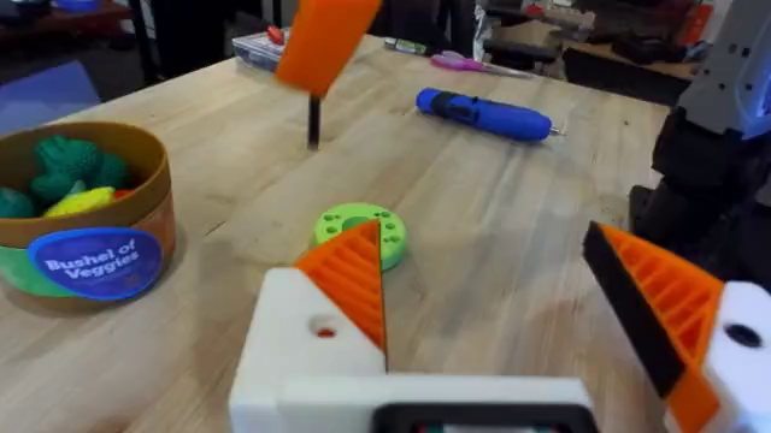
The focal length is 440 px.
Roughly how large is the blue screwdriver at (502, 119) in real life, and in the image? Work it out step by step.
Actual size ≈ 23.4 cm
Opposite edges: (417, 100), (560, 133)
Size in the image = √((560 - 417)² + (133 - 100)²) = 147 px
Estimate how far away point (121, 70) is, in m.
2.831
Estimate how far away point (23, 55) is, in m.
1.494
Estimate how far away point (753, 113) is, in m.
0.344
